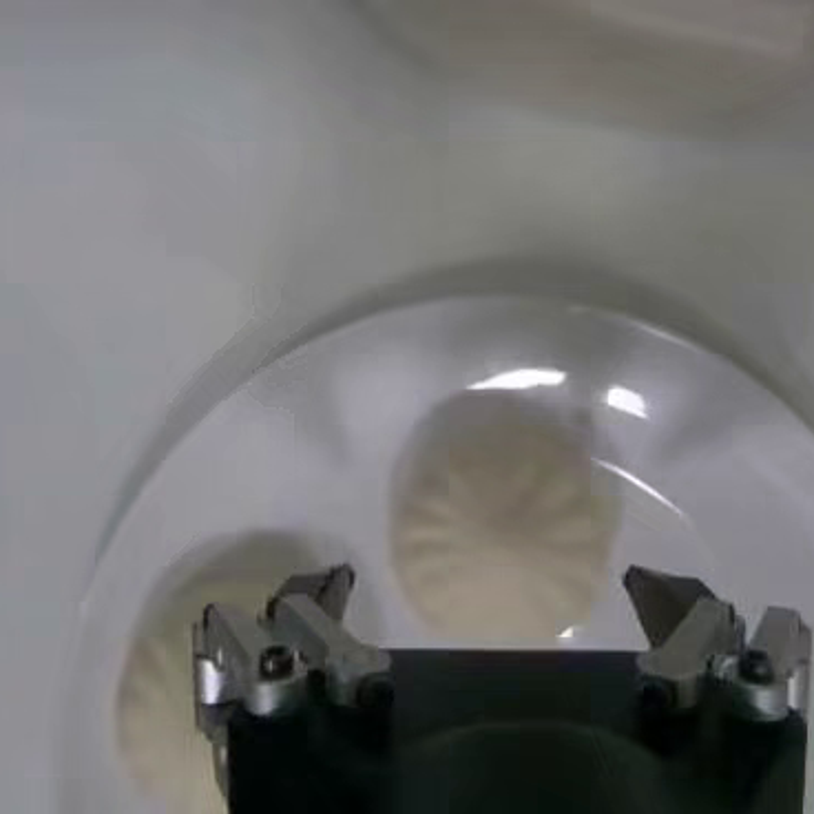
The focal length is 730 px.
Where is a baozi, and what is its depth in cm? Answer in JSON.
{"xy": [505, 520], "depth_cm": 28.7}
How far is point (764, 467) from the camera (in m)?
0.280
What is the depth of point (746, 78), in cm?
30.3
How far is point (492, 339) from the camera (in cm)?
27.4
